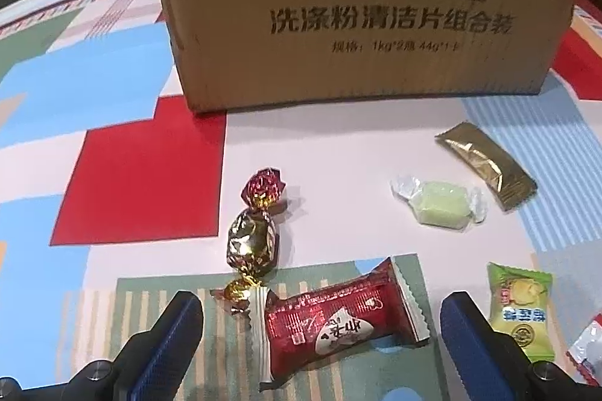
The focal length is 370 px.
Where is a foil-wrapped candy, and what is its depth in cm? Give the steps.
Pixel: (250, 252)
Opposite edges: (228, 233), (277, 245)
Apparent size = sqrt((277 - 228)**2 + (245 - 233)**2) = 50 px
Actual size ~ 2.0 cm
Depth = focal length * actual size / apparent size = 370 * 2.0 / 50 = 14.8 cm
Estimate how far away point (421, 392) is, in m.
0.120
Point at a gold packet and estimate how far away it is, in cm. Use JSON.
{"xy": [488, 160], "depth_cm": 17.6}
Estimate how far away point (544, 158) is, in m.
0.189
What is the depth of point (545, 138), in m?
0.200
